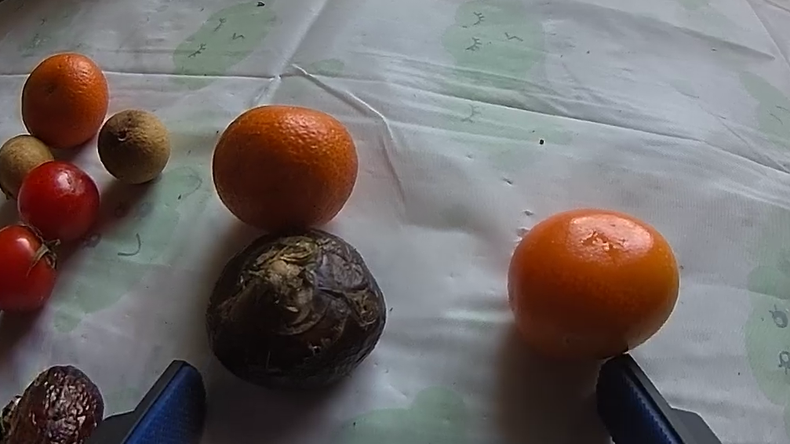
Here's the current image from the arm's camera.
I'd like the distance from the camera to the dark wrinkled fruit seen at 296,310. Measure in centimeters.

10.0 centimeters

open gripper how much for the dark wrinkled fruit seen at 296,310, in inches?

1.6 inches

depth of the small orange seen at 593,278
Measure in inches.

3.8 inches

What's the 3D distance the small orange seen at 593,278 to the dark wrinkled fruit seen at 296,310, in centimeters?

6.3 centimeters

